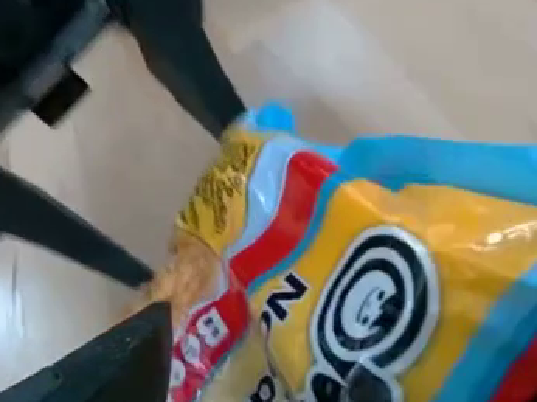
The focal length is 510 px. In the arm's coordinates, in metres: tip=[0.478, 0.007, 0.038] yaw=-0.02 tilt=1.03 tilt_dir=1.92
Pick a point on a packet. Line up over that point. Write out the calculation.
Packet: pixel (379, 323)
Where the gripper would land: (300, 330)
Error right in the image ≈ 0.023 m
Error up in the image ≈ -0.012 m
Image right, in the arm's axes = (cos(yaw), sin(yaw)) = (cos(-0.02), sin(-0.02)) = (1.000, -0.020)
Image up, in the arm's axes = (-sin(yaw), cos(yaw)) = (0.020, 1.000)
Move = error right × image right + error up × image up = 0.023 × (1.000, -0.020) + (-0.012) × (0.020, 1.000) = (0.023, -0.012) m
New position = tip + move = (0.478, 0.007) + (0.023, -0.012) = (0.501, -0.005) m
Distance to move = √(0.023² + (-0.012)²) = 0.026 m
Lined up already (within 0.02 m)? 0.026 ≥ 0.02, so no
